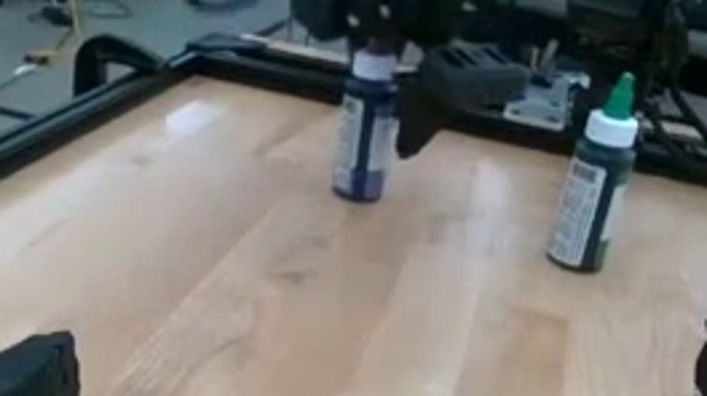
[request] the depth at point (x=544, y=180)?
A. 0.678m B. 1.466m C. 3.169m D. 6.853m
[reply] A
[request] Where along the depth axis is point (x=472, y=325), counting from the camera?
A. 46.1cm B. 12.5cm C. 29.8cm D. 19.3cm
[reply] A
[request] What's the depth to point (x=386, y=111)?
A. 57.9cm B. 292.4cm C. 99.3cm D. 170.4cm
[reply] A
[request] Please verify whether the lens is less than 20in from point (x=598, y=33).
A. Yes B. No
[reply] B
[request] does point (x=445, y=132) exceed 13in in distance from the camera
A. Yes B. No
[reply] A
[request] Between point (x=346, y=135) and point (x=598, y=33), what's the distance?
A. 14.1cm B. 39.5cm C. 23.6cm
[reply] C
